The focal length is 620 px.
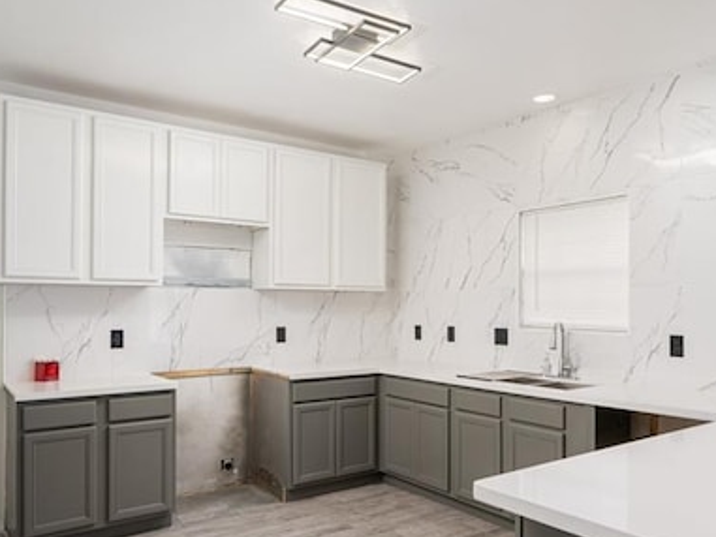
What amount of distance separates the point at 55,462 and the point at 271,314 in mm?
1820

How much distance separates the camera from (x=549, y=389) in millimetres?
3299

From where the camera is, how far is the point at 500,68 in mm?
3405

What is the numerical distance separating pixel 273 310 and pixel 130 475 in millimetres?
1620

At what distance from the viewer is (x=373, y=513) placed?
3764 mm

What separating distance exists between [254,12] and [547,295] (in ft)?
8.16

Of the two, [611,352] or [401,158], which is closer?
[611,352]

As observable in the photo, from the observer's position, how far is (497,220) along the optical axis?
4.36 meters

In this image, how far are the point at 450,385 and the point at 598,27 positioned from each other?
2.16 meters

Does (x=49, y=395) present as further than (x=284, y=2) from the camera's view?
Yes

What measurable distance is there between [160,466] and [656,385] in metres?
2.80

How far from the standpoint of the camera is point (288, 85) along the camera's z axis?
372cm

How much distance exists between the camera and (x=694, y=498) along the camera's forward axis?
1.30 meters

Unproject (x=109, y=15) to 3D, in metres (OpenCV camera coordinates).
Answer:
(-1.09, -1.12, 2.90)

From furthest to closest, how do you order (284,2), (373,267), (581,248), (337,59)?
(373,267)
(581,248)
(337,59)
(284,2)

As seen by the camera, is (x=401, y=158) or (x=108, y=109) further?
(x=401, y=158)

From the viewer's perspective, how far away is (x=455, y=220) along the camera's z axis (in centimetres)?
471

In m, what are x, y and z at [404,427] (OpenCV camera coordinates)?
(0.32, 1.09, 4.16)

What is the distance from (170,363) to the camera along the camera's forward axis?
4250 millimetres

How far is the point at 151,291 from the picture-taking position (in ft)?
13.8

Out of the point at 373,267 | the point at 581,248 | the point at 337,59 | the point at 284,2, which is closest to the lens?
the point at 284,2

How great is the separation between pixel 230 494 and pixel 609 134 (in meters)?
3.38

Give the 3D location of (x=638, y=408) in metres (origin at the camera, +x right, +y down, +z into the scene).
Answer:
(1.29, 0.64, 2.75)
